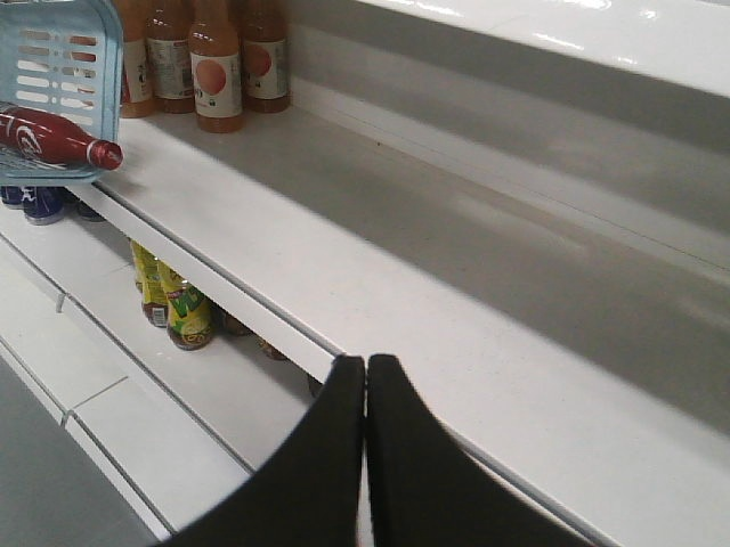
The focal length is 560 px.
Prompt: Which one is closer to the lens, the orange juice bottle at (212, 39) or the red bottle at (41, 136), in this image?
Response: red bottle

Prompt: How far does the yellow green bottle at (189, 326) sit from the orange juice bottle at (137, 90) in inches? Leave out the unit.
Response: 13.4

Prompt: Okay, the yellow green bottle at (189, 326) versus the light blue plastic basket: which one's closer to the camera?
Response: light blue plastic basket

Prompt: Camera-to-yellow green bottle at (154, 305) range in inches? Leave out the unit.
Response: 34.2

